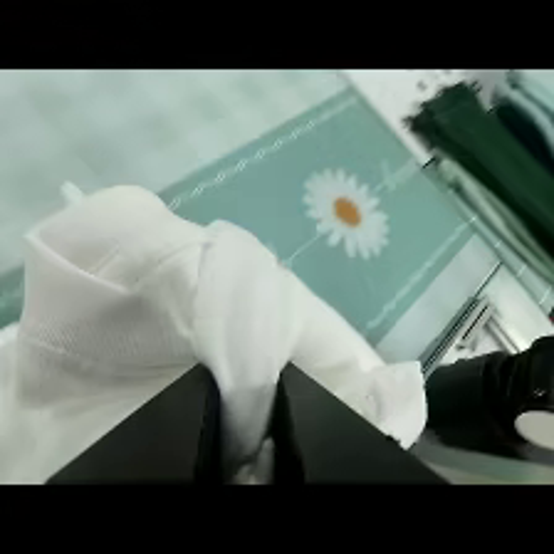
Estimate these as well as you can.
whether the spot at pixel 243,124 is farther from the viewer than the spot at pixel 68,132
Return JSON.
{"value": true}
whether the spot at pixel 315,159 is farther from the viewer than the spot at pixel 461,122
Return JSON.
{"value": false}
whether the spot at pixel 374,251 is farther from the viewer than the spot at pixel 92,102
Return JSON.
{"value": true}
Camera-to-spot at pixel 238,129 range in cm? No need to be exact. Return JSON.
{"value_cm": 65}
